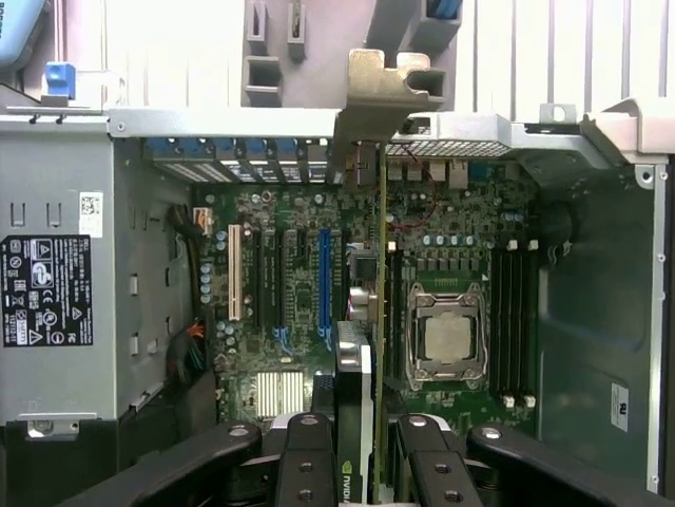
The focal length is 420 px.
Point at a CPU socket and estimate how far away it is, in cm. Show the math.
Position in the image: (447, 336)
Endpoints: (446, 293), (446, 380)
Span in the image = 380 - 293 = 87 px
True span ≈ 8.3 cm
Depth = focal length · true span / span in the image = 420 · 8.3 / 87 = 40.1 cm
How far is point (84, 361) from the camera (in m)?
0.239
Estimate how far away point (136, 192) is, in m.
0.268
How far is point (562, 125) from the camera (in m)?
0.261
